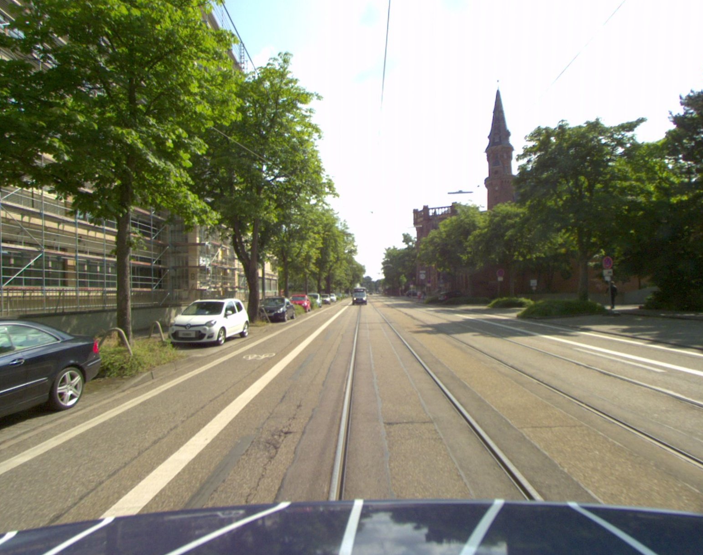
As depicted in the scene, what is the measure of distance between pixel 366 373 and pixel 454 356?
2791 mm

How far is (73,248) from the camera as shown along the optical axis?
2660 cm

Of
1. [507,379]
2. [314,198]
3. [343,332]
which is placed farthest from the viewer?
[314,198]

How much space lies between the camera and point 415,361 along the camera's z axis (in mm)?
9513

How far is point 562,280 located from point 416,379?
49.0 m

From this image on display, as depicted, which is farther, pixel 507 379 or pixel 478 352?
pixel 478 352

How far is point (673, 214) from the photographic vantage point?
19.1m

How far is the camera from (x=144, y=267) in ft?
112

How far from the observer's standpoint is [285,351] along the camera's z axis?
1187 centimetres

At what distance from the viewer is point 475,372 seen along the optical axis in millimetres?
7926

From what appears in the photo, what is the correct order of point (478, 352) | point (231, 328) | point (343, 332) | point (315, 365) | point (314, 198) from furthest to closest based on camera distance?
point (314, 198) → point (343, 332) → point (231, 328) → point (478, 352) → point (315, 365)

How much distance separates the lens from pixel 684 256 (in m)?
20.3

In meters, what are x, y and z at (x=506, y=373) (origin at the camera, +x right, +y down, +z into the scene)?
(2.98, 1.84, 7.84)

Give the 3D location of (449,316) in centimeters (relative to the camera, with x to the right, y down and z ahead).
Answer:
(547, 216, 2281)

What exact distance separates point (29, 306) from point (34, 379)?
21.9 m

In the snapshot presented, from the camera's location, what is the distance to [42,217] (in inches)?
897

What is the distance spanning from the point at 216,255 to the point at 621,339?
38.2m

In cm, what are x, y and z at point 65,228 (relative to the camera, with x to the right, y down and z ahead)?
(-1747, -293, 2591)

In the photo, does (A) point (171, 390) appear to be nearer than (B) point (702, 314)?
Yes

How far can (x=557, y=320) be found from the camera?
1769 centimetres

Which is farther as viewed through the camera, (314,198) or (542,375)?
(314,198)

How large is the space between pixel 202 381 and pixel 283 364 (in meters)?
2.01

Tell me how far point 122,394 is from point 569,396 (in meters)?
7.45
